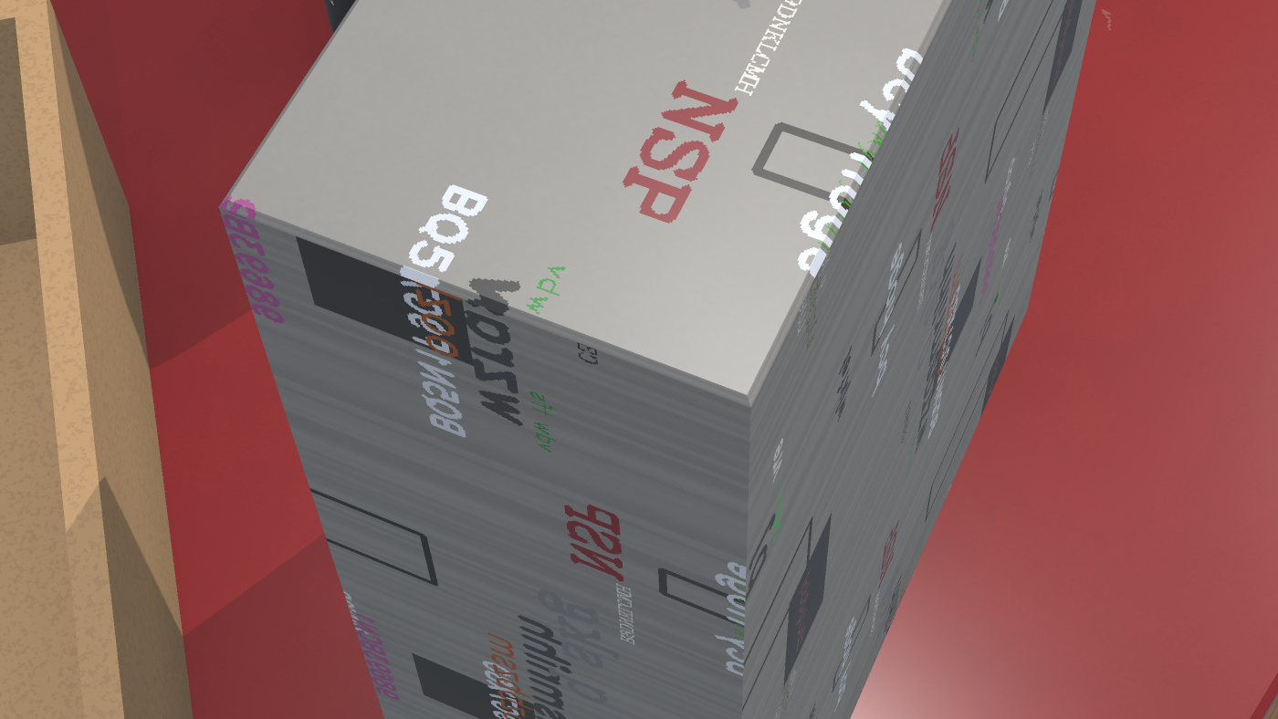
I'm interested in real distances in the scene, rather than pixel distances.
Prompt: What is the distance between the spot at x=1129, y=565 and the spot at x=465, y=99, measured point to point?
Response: 0.246m

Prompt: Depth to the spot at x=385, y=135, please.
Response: 0.252m

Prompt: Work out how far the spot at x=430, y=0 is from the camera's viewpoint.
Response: 0.262m

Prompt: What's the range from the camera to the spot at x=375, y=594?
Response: 0.328m

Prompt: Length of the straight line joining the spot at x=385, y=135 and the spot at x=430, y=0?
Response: 0.020m

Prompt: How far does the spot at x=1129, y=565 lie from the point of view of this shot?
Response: 0.459m

